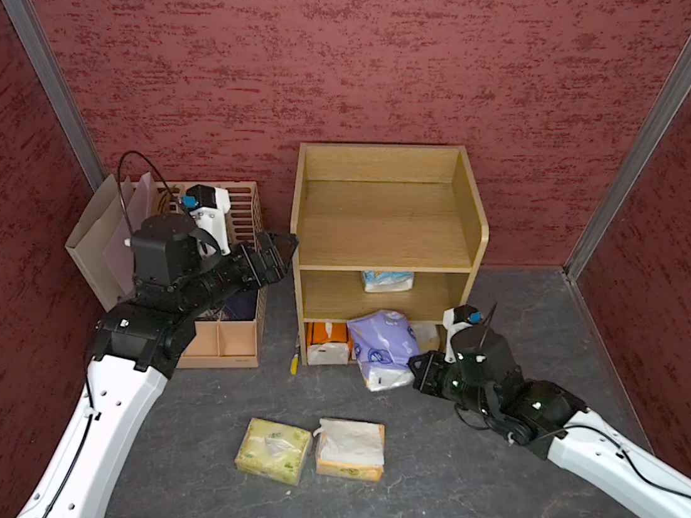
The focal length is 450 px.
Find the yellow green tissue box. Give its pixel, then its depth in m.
(264, 445), 0.856 m
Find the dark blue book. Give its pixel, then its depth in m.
(245, 310), 1.041 m
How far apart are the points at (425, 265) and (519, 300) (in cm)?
48.8
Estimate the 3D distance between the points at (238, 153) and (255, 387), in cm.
52.1
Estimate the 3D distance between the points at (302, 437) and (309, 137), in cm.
62.3
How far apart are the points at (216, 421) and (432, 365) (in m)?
0.504
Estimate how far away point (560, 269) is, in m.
1.272
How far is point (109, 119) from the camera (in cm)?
95.0
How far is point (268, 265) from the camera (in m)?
0.586
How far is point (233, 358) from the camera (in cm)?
100.6
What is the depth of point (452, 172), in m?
0.929
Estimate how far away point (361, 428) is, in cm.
88.7
